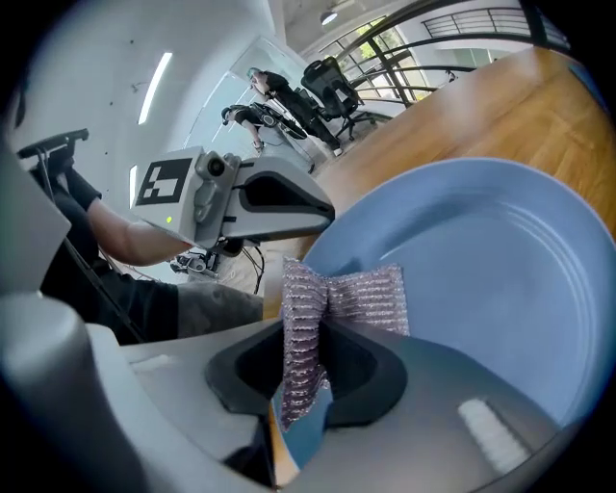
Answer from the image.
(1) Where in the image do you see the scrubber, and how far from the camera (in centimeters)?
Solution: (337, 304), 11.4 cm
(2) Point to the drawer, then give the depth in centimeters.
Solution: This photo doesn't show any drawer.
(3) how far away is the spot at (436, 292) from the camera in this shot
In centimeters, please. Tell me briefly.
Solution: Depth: 7.8 cm.
